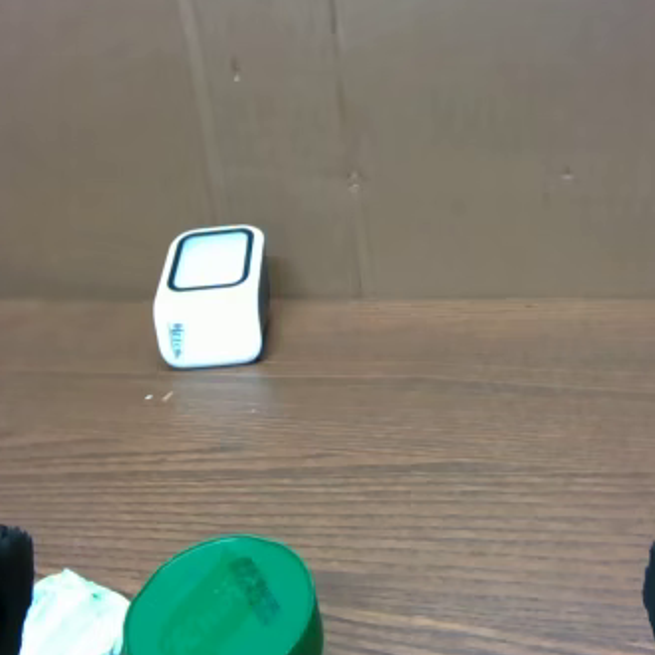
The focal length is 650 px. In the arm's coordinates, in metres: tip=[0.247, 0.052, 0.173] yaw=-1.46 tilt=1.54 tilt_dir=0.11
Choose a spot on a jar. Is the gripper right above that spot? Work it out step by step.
Jar: at (221, 628)
Where the gripper would land: below the picture
Gap right in the picture ≈ -0.051 m
Gap up in the picture ≈ 0.076 m
Picture right, in the arm's axes = (cos(yaw), sin(yaw)) = (cos(-1.46), sin(-1.46)) = (0.111, -0.994)
Picture up, in the arm's axes = (-sin(yaw), cos(yaw)) = (0.994, 0.111)
Move = gap right × picture right + gap up × picture up = -0.051 × (0.111, -0.994) + 0.076 × (0.994, 0.111) = (0.070, 0.059) m
Goal = tip + move = (0.247, 0.052) + (0.070, 0.059) = (0.317, 0.111) m
Length of the move = √(0.070² + 0.059²) = 0.092 m
Lined up (within 0.02 m)? 0.092 ≥ 0.02, so no
